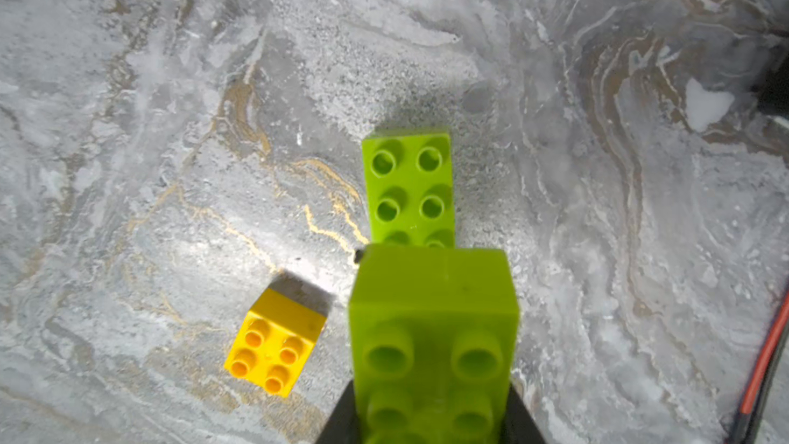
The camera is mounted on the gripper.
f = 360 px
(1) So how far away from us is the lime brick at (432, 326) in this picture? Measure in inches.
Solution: 2.7
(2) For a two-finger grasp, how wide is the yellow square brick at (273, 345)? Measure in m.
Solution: 0.031
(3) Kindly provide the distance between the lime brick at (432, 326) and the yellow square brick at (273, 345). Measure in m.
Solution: 0.121
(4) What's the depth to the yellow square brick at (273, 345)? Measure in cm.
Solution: 16.0
